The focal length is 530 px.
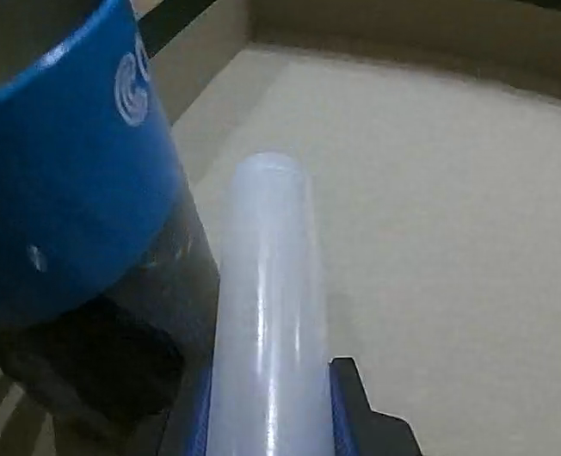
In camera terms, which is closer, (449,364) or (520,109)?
(449,364)

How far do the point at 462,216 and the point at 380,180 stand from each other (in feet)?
0.113

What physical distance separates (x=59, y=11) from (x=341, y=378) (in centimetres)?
9.9

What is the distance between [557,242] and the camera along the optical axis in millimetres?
172

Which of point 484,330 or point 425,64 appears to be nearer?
point 484,330

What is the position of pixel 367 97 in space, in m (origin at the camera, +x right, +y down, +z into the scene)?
(0.040, -0.060, 0.236)

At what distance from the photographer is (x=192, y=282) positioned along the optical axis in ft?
0.375

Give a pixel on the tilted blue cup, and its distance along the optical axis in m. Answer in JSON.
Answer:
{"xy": [2, 161], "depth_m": 0.064}

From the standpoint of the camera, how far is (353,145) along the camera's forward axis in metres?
0.214

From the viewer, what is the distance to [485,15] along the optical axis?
0.226 metres

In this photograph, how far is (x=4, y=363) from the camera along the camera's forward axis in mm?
99

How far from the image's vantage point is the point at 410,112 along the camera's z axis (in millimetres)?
226

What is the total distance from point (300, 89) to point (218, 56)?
4.7 centimetres

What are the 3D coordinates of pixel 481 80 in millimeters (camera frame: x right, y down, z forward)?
(98, -72, 238)

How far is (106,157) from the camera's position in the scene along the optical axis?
0.078 meters

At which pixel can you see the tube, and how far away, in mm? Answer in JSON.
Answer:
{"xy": [268, 342], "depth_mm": 112}

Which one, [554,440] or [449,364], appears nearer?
[554,440]

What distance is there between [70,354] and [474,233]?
0.455 feet

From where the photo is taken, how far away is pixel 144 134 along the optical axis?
8.6cm
